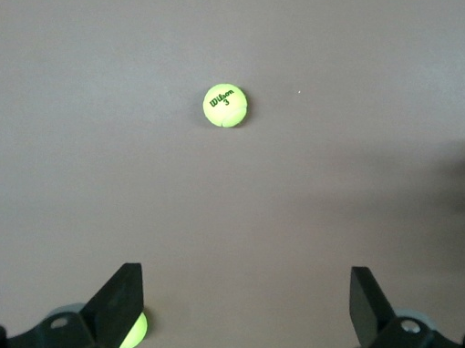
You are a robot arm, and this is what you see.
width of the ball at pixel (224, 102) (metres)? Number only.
0.067
